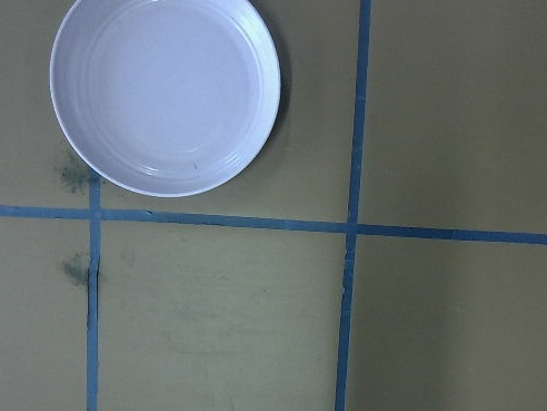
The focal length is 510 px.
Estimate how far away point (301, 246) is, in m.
0.490
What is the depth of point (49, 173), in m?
0.476
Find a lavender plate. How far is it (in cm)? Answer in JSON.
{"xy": [165, 79], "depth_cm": 46.7}
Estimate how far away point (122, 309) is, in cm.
49.1
